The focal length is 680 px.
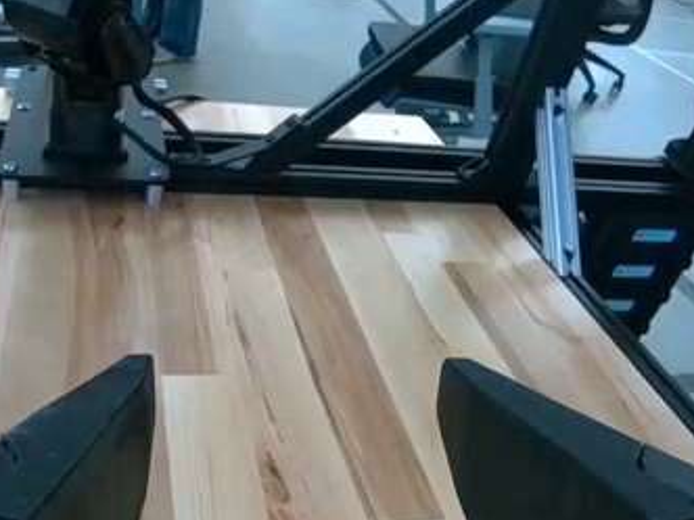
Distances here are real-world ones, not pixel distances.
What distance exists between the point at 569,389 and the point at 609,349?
6.5cm

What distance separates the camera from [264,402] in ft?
1.215

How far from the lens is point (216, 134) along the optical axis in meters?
0.564

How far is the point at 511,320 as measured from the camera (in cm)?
49.2

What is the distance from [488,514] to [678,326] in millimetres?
2281

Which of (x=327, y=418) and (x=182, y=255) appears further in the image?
(x=182, y=255)

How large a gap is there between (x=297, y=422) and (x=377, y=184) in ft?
0.900

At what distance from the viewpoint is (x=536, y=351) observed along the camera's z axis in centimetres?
46.9

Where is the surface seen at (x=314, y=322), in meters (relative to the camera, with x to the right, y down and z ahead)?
(-0.022, 0.040, 0.438)

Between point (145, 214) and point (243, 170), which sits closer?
point (145, 214)

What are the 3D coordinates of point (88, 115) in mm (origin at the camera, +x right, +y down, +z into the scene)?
(-190, -107, 480)

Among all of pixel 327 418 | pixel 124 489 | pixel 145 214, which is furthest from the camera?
pixel 145 214

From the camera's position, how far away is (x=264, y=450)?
34.4 centimetres

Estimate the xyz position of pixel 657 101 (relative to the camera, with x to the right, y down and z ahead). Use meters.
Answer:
(1.578, -0.818, 3.756)

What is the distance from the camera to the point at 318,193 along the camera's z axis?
0.574m

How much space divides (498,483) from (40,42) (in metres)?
0.451

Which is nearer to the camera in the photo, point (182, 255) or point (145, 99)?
point (182, 255)

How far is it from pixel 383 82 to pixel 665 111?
349.7cm

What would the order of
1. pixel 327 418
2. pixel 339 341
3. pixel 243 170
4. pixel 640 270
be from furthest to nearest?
pixel 640 270, pixel 243 170, pixel 339 341, pixel 327 418

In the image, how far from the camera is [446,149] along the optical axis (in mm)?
648

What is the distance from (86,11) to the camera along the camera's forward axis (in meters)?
0.423

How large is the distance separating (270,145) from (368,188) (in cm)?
9.7

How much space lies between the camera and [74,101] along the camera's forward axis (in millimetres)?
472
